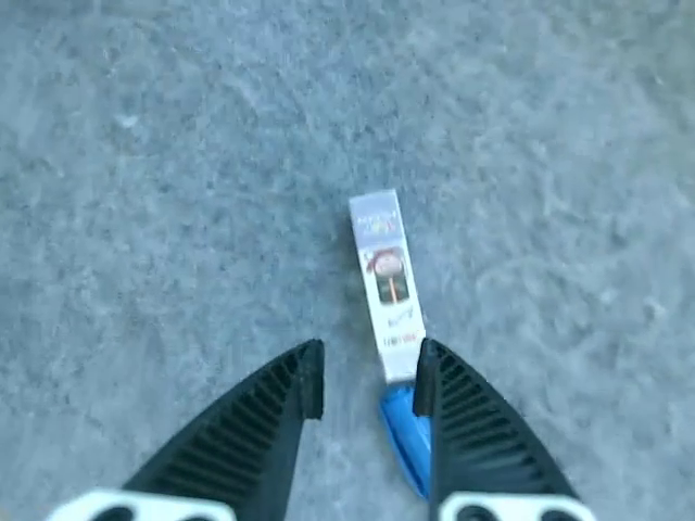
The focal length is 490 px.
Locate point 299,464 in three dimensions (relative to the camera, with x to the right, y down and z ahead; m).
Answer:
(-0.022, 0.072, 0.173)

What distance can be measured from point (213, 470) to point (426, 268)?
0.354 ft

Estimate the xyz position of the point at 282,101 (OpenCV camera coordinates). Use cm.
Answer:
(-2.9, -5.8, 17.9)

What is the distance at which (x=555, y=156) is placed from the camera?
0.17 metres

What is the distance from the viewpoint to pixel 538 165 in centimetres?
17.5

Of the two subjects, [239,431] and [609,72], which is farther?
[609,72]

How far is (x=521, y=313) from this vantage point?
173mm

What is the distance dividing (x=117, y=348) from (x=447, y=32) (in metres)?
0.17

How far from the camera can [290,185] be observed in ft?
0.58

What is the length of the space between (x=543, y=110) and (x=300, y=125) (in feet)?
0.29

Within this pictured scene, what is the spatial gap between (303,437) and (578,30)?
0.17 m

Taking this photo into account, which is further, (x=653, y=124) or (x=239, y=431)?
(x=653, y=124)

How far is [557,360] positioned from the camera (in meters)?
0.17

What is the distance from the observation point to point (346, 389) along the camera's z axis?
174mm

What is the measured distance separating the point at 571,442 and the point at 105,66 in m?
0.21

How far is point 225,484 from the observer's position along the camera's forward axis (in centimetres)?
8.2

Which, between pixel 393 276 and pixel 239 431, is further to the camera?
pixel 393 276

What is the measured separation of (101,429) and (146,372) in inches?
1.00

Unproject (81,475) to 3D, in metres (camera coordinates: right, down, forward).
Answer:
(-0.100, 0.077, 0.175)

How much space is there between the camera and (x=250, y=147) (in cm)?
17.9

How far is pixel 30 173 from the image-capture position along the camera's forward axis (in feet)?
0.59
